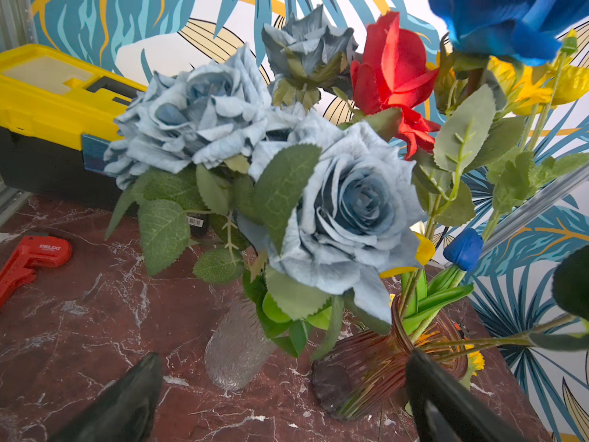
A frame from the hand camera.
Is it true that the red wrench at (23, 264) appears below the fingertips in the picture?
no
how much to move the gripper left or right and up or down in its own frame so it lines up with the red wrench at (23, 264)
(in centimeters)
left: 35.4 centimeters; down: 11.3 centimeters
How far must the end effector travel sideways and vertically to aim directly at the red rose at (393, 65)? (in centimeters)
right: 6.7 centimeters; up: 9.9 centimeters
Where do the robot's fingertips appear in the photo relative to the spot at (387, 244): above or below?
below
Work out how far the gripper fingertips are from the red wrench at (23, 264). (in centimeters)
42.8 centimeters
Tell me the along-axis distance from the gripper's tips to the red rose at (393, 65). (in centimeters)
11.1 centimeters
